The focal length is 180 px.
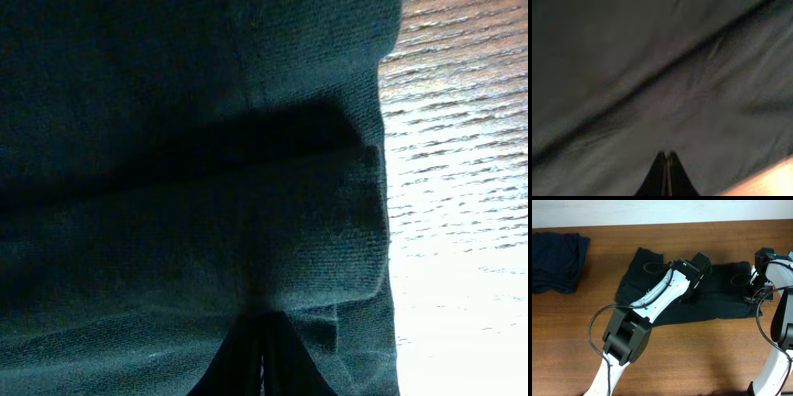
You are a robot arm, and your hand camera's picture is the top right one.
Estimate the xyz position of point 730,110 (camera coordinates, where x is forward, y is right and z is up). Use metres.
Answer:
(0.125, 0.049, -0.009)

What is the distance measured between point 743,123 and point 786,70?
0.046 meters

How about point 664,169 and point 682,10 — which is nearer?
point 664,169

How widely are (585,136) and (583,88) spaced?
0.037 metres

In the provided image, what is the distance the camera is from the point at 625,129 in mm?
131

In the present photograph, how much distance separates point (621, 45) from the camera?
0.111 metres

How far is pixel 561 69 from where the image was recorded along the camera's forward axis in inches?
4.59

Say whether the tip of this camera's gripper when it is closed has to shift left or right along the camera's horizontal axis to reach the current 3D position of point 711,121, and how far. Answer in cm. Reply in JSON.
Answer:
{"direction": "right", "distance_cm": 3.4}

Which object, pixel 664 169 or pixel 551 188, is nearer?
pixel 664 169

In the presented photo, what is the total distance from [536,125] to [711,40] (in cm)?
13.6

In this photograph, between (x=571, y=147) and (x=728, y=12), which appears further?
(x=571, y=147)

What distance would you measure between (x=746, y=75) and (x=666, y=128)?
0.067 metres

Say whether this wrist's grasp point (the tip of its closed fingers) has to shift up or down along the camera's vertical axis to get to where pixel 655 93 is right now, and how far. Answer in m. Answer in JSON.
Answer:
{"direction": "up", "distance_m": 0.037}

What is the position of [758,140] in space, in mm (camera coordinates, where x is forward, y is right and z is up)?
(134, 75, -33)

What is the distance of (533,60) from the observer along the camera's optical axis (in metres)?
0.114

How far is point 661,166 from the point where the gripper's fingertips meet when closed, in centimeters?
2.1

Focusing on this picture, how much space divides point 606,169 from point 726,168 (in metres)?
0.098

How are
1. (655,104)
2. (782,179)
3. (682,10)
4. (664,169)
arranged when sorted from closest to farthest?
(664,169) → (682,10) → (655,104) → (782,179)

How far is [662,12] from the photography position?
104 mm

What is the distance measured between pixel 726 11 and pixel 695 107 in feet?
0.212

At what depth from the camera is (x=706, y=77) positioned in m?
0.118

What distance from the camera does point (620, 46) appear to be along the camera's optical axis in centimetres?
11.1

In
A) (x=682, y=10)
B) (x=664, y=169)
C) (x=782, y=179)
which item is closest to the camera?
(x=664, y=169)

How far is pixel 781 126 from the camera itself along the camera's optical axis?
13.0 centimetres

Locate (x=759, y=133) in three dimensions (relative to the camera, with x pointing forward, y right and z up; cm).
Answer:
(13.2, 7.5, -2.7)

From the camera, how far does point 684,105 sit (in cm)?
12.5

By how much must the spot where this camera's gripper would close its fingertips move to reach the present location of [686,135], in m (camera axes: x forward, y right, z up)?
(0.037, 0.016, 0.006)
